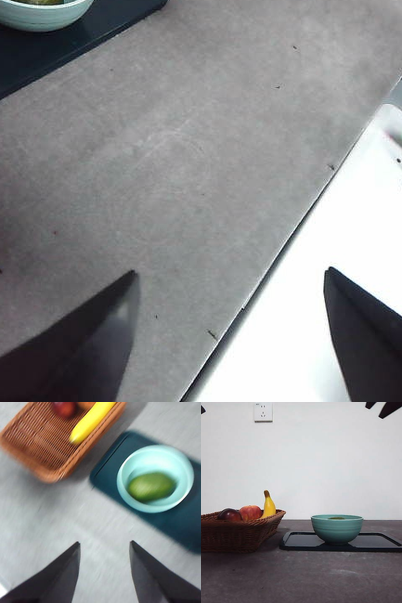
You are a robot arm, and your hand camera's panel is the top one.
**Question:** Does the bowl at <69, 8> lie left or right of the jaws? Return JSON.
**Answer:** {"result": "left"}

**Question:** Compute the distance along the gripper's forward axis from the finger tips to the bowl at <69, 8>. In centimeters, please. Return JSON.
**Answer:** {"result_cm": 26.0}

